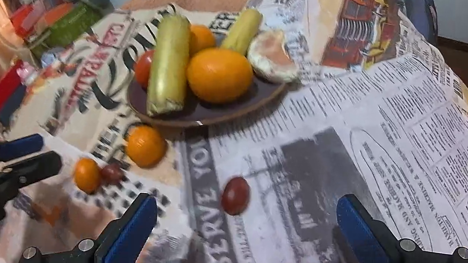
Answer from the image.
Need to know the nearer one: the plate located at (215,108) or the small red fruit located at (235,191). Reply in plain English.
The small red fruit is nearer the lens.
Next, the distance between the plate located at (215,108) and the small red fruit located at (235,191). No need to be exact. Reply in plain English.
About 4 inches, straight-line.
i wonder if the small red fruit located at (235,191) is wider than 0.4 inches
Yes
